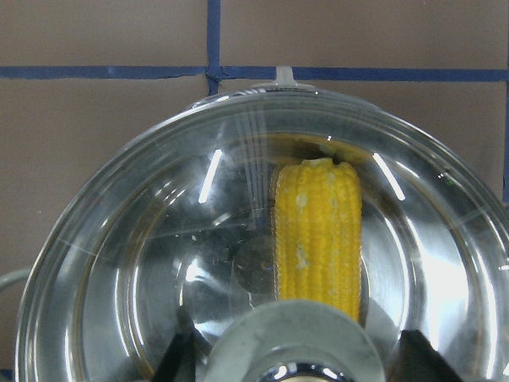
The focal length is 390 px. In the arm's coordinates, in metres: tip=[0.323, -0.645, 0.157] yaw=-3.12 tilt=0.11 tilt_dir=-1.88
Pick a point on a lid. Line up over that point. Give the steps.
Lid: pixel (169, 230)
Where the gripper would land: (295, 346)
Gap right in the picture ≈ -0.071 m
Gap up in the picture ≈ 0.044 m
Picture right, in the arm's axes = (cos(yaw), sin(yaw)) = (cos(-3.12), sin(-3.12)) = (-1.000, -0.022)
Picture up, in the arm's axes = (-sin(yaw), cos(yaw)) = (0.022, -1.000)
Move = gap right × picture right + gap up × picture up = -0.071 × (-1.000, -0.022) + 0.044 × (0.022, -1.000) = (0.072, -0.042) m
Target = tip + move = (0.323, -0.645) + (0.072, -0.042) = (0.395, -0.687) m
Distance to move = √(0.072² + (-0.042)²) = 0.083 m
Lined up already (within 0.02 m)? 0.083 ≥ 0.02, so no
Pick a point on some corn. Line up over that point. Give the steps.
Corn: pixel (317, 211)
Where the gripper would land: (295, 346)
Gap right in the picture ≈ 0.019 m
Gap up in the picture ≈ 0.054 m
Picture right, in the arm's axes = (cos(yaw), sin(yaw)) = (cos(-3.12), sin(-3.12)) = (-1.000, -0.022)
Picture up, in the arm's axes = (-sin(yaw), cos(yaw)) = (0.022, -1.000)
Move = gap right × picture right + gap up × picture up = 0.019 × (-1.000, -0.022) + 0.054 × (0.022, -1.000) = (-0.018, -0.054) m
Target = tip + move = (0.323, -0.645) + (-0.018, -0.054) = (0.305, -0.699) m
Distance to move = √((-0.018)² + (-0.054)²) = 0.057 m
Lined up already (within 0.02 m)? 0.057 ≥ 0.02, so no
